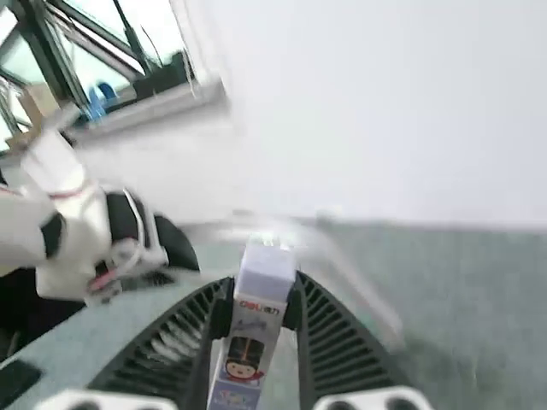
The estimated depth of the point at (449,48) from the camera is 438 mm.
From the viewpoint of this photo, the eraser seen at (254,330) is 126 mm away.
The image puts the point at (326,302) at a depth of 112 mm.
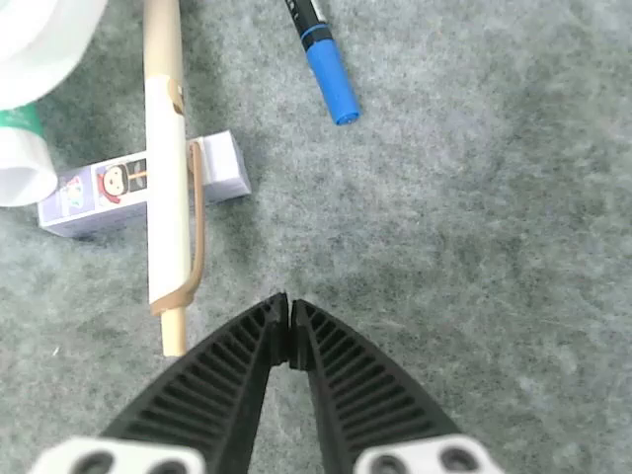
The estimated depth of the small purple box seen at (220,168) from the camera is 132 mm.
From the viewpoint of this photo, the blue pen seen at (327,69) is 140 mm away.
The image puts the green-and-white tube seen at (21,148) at a depth of 125 mm.
